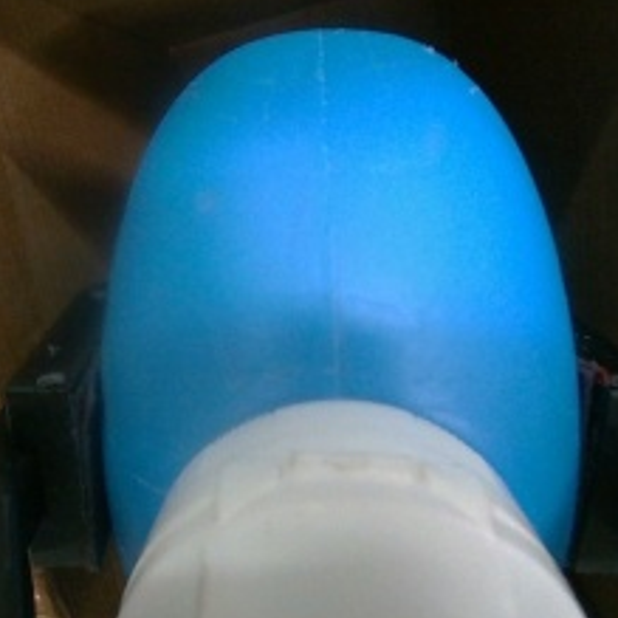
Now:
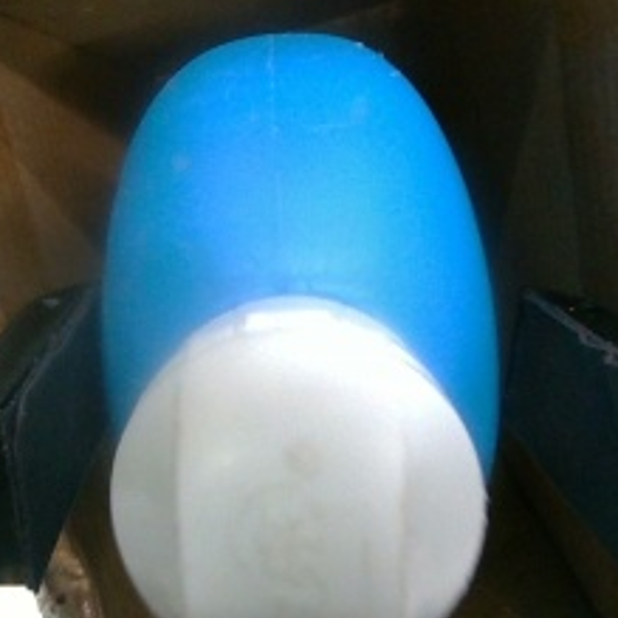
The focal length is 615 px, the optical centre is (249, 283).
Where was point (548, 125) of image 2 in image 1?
out of view
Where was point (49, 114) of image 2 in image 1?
[45, 96]
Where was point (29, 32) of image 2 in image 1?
out of view
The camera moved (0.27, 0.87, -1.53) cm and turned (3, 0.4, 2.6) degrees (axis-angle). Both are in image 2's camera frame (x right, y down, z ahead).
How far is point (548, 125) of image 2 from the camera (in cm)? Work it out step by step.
Match in image 1: out of view, so can't triangulate
Estimated depth ≈ 10.6 cm
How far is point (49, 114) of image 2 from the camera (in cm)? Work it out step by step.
Match in image 1: (45, 96)
Lens distortion: small
With the camera's turn undone = (45, 96) rotated by (-3, -0.4, -2.6) degrees = (36, 140)
Parallax in y = 140 − 114 = 26 px
Pixels from centre = 140 − 283 = -143 px
Depth = (focal length × move down − pixels from centre × move ahead) ÷ parallax = (615 × 0.87 − (-143) × (-1.53)) ÷ 26 = (535.05 − 218.79) ÷ 26 = 316.26 ÷ 26 = 12.2 cm
